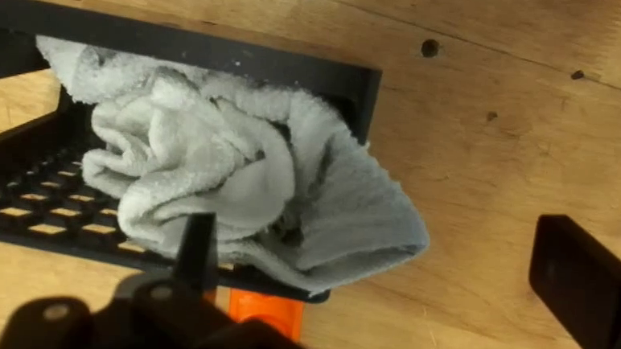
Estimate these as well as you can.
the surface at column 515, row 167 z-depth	0.33 m
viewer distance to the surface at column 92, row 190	0.23 m
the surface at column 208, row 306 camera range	0.11 m
